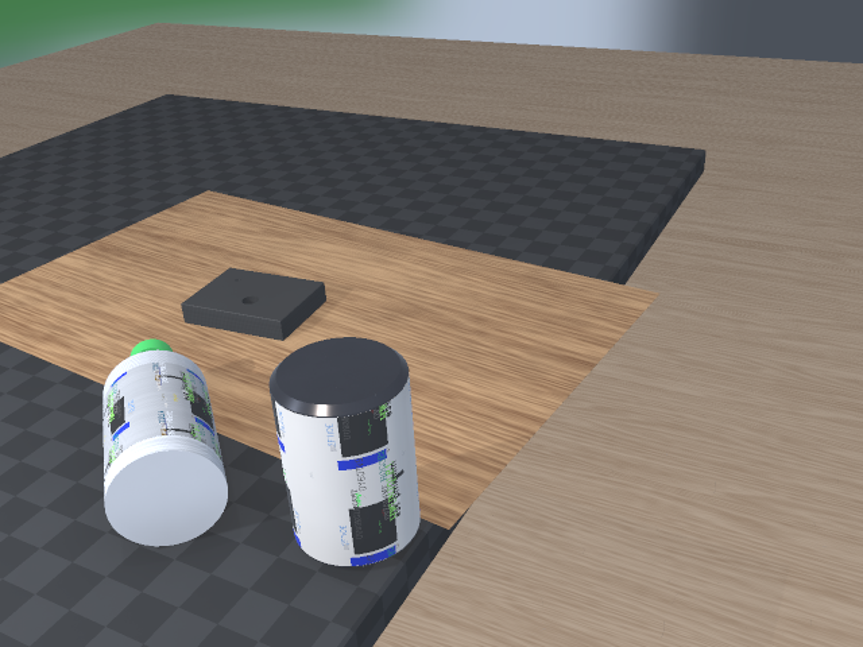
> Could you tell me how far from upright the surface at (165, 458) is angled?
1°
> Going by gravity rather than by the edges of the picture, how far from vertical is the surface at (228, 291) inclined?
90°
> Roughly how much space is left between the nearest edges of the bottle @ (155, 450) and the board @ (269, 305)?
8.9 cm
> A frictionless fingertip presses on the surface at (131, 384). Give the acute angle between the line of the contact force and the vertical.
18°
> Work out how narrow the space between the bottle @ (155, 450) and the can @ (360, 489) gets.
3.5 cm
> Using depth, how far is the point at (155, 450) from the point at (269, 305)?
26.0 cm
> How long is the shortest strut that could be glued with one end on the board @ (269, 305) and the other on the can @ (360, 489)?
19.5 cm
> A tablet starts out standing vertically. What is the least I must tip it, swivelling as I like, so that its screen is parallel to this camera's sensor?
30°
